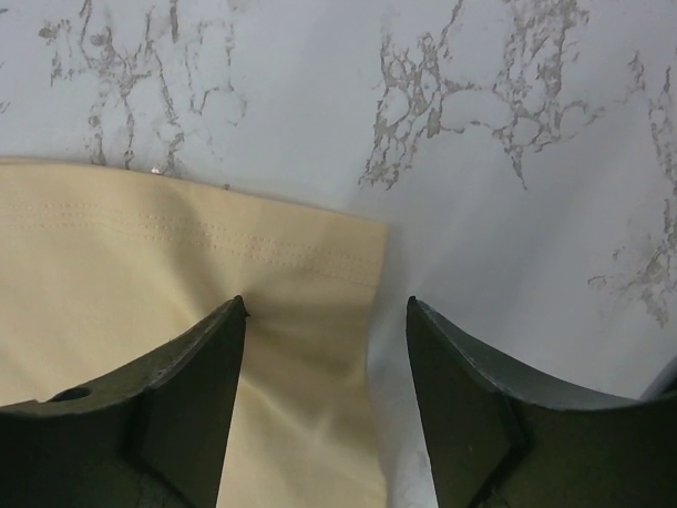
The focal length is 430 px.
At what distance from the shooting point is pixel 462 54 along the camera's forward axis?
0.142m

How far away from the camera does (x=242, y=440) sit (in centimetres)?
16.1

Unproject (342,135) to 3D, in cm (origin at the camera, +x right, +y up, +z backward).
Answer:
(0.1, 4.0, -14.5)

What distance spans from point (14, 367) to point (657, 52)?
24.9cm

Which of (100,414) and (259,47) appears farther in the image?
(259,47)

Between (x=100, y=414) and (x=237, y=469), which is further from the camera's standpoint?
(x=237, y=469)

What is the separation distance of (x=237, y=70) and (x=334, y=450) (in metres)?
0.139

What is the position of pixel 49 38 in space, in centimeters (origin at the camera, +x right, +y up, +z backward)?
(-9.5, 7.1, -13.9)

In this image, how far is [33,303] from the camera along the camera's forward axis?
0.152 m

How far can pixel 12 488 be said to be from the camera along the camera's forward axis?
45mm

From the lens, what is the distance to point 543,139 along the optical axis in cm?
14.6

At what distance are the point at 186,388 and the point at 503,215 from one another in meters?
0.115

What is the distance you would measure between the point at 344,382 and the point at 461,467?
0.072m

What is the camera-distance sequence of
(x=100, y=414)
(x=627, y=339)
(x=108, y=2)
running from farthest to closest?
(x=627, y=339), (x=108, y=2), (x=100, y=414)

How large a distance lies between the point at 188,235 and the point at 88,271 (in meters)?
0.039

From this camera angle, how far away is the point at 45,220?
0.148 meters

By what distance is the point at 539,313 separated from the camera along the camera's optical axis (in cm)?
15.5

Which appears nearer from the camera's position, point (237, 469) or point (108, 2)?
point (108, 2)

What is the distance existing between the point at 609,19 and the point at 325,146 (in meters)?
0.102

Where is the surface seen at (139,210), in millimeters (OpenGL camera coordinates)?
(-69, 15, -148)

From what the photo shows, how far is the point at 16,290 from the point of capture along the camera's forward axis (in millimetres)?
150

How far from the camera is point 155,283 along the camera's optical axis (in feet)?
0.498

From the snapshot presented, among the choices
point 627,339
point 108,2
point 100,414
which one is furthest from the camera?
point 627,339
